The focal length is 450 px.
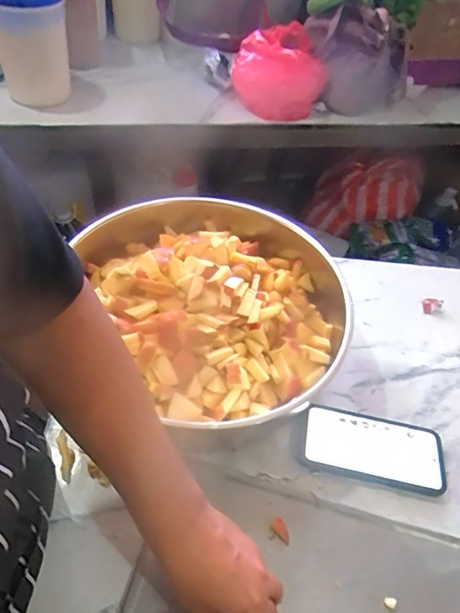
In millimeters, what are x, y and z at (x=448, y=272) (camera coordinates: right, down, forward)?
(379, -59, 784)

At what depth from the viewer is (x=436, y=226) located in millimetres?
1646

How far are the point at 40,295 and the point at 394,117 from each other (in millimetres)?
1208

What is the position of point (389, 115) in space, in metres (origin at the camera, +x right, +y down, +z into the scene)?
(0.443, -0.529, 1.253)

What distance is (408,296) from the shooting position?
2.380 ft

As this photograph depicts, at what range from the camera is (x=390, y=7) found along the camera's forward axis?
42.10 inches

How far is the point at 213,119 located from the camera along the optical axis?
1150 mm

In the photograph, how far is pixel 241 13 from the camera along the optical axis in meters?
1.201

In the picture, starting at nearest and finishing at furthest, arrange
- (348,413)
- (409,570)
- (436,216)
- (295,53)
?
(409,570)
(348,413)
(295,53)
(436,216)

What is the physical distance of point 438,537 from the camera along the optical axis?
479 millimetres

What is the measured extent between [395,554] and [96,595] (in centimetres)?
29.8

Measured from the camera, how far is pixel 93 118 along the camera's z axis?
107.8cm

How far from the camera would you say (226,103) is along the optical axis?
3.813 ft

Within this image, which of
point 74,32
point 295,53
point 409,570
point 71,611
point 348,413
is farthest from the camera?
point 74,32

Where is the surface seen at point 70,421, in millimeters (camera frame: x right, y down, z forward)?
(-122, 88, 346)

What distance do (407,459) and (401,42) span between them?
40.42 inches

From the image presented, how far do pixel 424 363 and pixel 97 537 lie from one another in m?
0.476

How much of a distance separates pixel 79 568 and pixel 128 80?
3.812 ft

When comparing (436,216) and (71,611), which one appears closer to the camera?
(71,611)

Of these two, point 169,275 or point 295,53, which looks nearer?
point 169,275

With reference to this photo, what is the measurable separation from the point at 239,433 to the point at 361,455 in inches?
5.75

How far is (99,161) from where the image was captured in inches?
55.46
